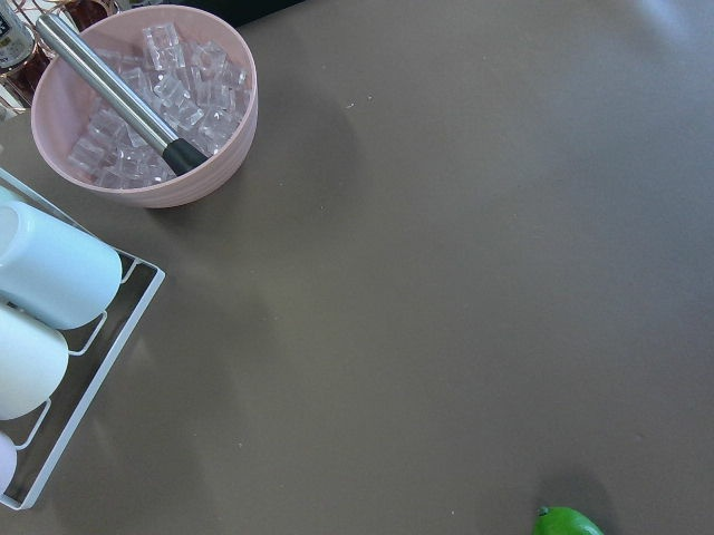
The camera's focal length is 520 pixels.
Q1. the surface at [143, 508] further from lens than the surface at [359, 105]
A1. no

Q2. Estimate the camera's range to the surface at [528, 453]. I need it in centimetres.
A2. 41.8 centimeters

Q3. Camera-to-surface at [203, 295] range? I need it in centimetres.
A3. 47.7 centimeters

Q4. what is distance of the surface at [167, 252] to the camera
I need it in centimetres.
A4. 49.4 centimeters

